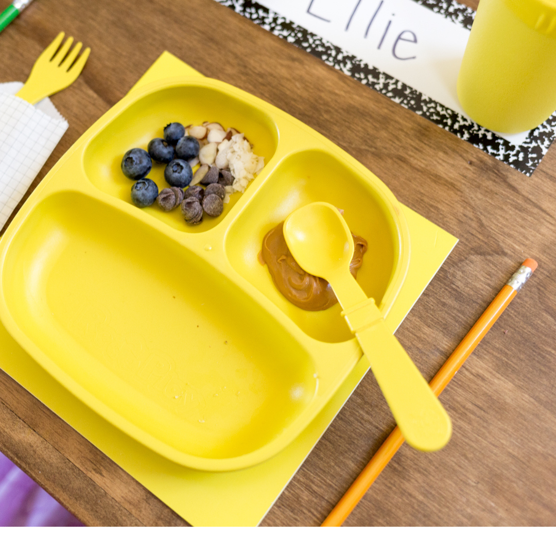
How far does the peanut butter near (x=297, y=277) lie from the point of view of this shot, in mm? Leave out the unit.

340

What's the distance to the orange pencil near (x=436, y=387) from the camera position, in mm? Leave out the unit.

327

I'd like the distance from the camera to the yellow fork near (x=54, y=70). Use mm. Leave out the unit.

384

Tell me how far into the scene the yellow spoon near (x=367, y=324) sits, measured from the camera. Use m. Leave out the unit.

0.310

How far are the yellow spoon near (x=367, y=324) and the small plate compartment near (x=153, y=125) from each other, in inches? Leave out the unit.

6.6

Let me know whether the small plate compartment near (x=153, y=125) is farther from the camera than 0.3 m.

Yes

